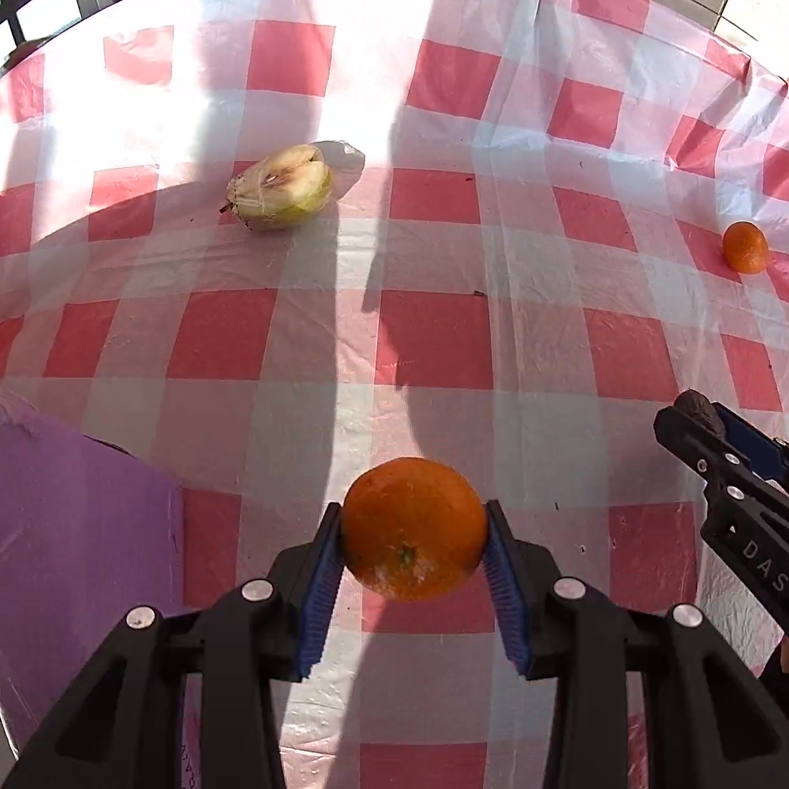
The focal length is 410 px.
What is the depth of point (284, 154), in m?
0.202
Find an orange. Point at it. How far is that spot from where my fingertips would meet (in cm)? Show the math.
Where the fingertips would meet: at (414, 520), depth ≈ 13.1 cm
Orange: at (411, 517), depth ≈ 9.8 cm
Ahead = object depth − fingertip depth = 9.8 − 13.1 = -3.3 cm
Right of the fingertips ≈ -0.1 cm
Down from the fingertips ≈ -1.0 cm
Straight-line distance = √(ahead² + right² + down²) = √((-3.3)² + (-0.1)² + (-1.0)²) = 3.4 cm
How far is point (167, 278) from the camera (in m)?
0.207
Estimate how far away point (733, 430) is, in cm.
15.9
